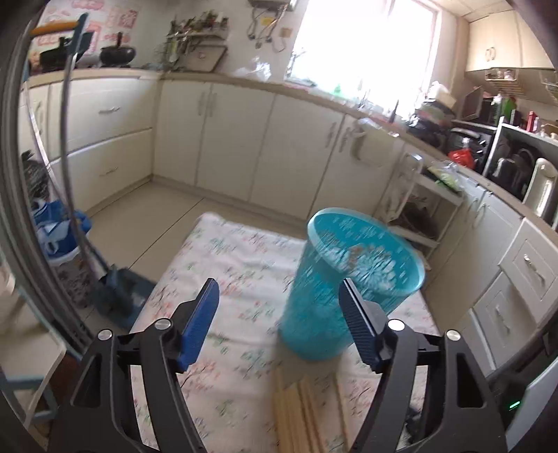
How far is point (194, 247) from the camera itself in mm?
349

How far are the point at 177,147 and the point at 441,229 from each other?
1669 mm

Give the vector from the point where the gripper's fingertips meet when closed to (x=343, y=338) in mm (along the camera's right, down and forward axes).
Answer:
(69, 81, 63)

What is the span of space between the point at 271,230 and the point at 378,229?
1019 millimetres

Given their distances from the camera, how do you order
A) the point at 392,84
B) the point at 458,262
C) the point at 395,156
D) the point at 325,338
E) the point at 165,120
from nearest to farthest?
the point at 325,338 → the point at 458,262 → the point at 395,156 → the point at 165,120 → the point at 392,84

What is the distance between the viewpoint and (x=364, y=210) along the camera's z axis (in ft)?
3.941

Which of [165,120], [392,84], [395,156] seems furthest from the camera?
[392,84]

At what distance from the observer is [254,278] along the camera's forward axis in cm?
33.5

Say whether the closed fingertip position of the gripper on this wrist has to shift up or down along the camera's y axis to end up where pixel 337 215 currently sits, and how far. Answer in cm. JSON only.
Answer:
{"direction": "up", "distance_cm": 4.7}

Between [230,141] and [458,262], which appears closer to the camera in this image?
[458,262]

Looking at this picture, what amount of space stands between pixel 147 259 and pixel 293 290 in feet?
2.757

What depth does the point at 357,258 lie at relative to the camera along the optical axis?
0.865 ft

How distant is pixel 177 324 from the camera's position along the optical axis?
0.241 feet

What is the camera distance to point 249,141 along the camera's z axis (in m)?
1.126

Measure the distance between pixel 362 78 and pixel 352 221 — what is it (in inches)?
64.81

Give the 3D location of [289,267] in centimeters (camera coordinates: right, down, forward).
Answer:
(2.1, 7.4, 38.0)

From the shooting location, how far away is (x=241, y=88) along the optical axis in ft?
3.202

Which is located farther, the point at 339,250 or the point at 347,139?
the point at 347,139

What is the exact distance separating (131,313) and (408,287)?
73.2 cm

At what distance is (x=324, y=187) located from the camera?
1181 millimetres

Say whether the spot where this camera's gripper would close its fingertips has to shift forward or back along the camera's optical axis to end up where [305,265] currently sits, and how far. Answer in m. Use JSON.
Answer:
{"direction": "forward", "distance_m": 0.069}

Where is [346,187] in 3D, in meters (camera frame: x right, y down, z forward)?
(0.390, -0.219, 1.155)

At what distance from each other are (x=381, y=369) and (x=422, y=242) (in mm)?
1169

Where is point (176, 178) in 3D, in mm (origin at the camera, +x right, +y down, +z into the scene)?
(-681, -322, 1319)

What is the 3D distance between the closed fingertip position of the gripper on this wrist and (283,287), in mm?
216

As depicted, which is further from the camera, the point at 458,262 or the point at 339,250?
the point at 458,262

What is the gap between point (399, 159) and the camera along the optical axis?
3.321 feet
